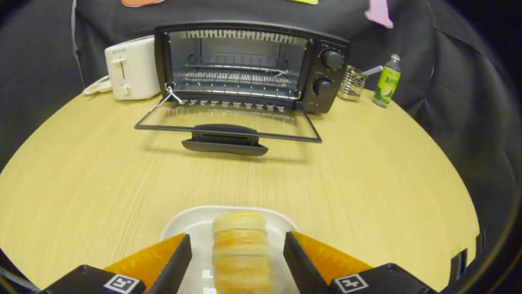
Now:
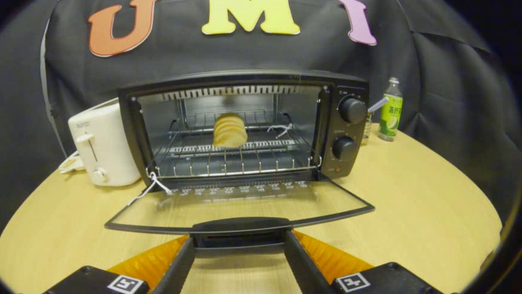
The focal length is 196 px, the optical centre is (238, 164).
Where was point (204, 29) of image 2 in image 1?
out of view
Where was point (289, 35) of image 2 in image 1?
[307, 4]
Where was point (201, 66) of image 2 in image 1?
[222, 19]
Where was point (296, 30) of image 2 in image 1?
[315, 1]
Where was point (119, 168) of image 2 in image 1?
[142, 86]
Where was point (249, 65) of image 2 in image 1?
[266, 23]
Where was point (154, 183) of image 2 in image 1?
[170, 95]
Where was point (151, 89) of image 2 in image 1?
[179, 27]
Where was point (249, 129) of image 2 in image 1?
[251, 69]
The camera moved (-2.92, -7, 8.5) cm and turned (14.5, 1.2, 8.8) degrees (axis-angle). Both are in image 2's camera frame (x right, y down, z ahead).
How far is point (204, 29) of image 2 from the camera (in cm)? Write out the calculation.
Same point in image 1: out of view, so can't triangulate
Estimated depth ≈ 50.0 cm
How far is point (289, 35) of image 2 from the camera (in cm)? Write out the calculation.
Same point in image 1: (307, 4)
Lens distortion: too large to triangulate
Estimated depth ≈ 52.5 cm
